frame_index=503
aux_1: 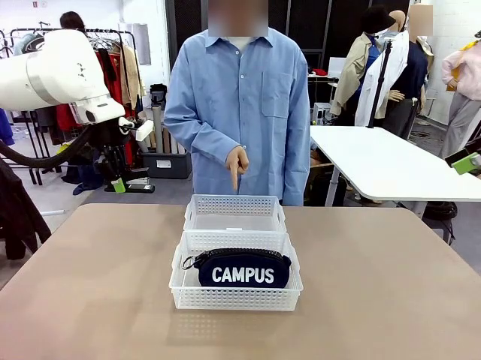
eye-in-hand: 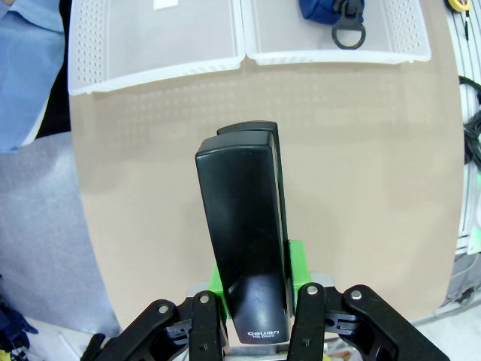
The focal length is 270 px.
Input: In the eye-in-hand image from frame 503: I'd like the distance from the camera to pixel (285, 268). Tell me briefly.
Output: 12.8 cm from the camera.
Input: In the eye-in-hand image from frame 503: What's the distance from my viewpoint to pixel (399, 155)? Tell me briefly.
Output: Roughly 33.2 cm from the viewpoint.
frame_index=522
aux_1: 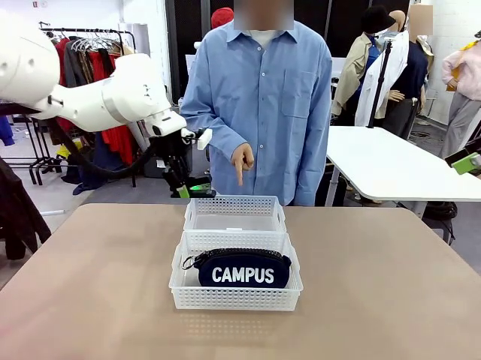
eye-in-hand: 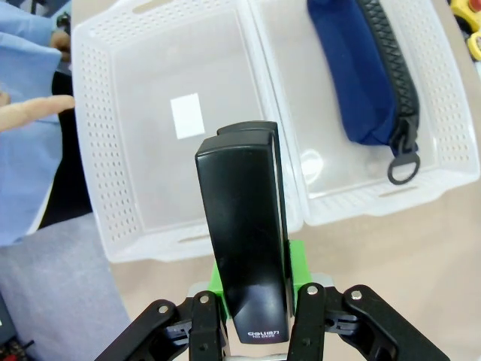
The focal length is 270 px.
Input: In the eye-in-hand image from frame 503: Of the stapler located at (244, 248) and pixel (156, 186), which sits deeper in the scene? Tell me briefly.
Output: Pixel (156, 186) is more distant.
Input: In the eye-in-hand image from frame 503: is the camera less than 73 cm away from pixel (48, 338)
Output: no
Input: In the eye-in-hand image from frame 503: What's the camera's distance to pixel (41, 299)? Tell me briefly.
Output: It's 157.6 cm away.
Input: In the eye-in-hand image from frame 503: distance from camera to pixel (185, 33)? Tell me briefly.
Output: About 31.6 cm.
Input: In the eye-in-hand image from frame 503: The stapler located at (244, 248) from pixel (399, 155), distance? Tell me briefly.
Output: Straight line: 31.9 cm.
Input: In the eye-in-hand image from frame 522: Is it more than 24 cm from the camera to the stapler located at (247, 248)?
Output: no
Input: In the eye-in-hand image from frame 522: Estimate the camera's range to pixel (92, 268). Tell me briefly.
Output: 138.4 cm from the camera.
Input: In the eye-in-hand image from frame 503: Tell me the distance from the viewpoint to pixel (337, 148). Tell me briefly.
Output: Close to 33.6 cm.
